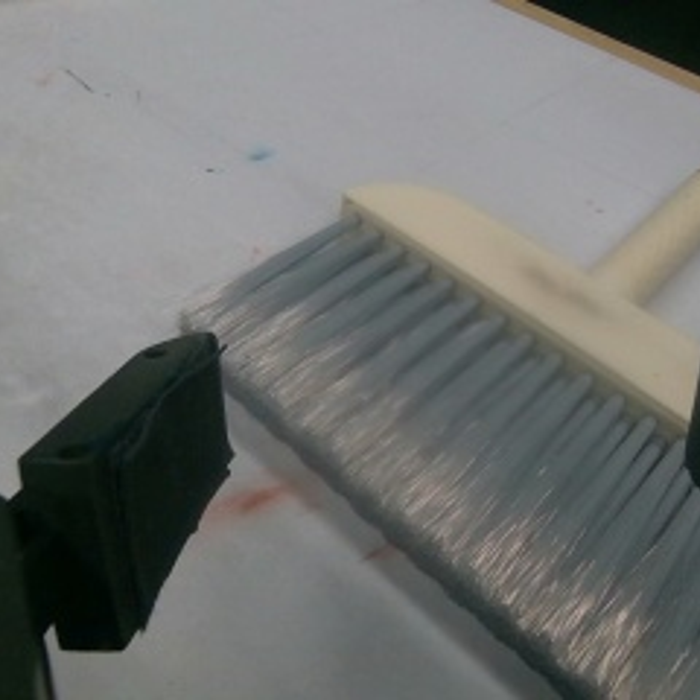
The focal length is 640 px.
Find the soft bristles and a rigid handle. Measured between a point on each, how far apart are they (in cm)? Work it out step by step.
Soft bristles: pixel (491, 438), depth: about 15.5 cm
Rigid handle: pixel (681, 220), depth: about 23.7 cm
Difference in the image plane: about 10.8 cm
Depth difference = 23.7 - 15.5 = 8.2 cm
Straight-line distance = sqrt(difference in the image plane^2 + depth difference^2) = sqrt(10.8^2 + 8.2^2) = 13.6 cm
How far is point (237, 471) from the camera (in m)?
0.152
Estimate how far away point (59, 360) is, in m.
0.165
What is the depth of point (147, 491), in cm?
7.2
